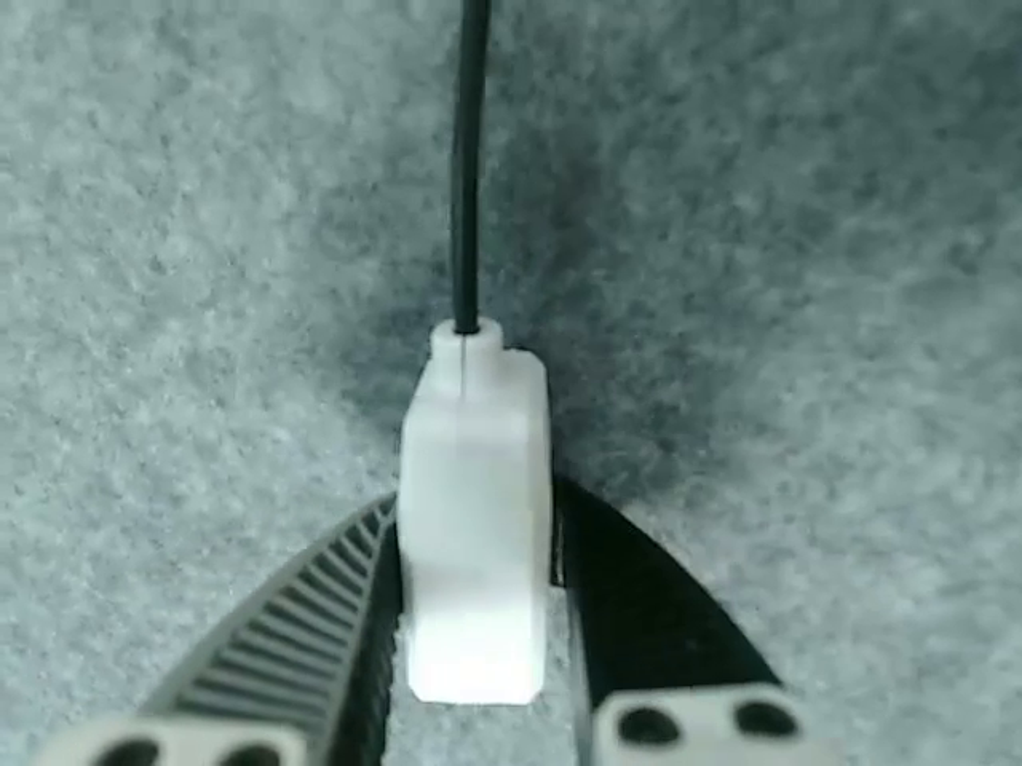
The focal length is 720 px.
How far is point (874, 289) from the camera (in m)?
0.099
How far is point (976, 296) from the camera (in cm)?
9.5
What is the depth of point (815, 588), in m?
0.118
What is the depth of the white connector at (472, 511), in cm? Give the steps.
Real size: about 2.3 cm
Edge pixels: (396, 511), (551, 511)
Size in pixels = 551 - 396 = 155 px
Distance from the camera = focal length * real size / size in pixels = 720 * 2.3 / 155 = 10.7 cm
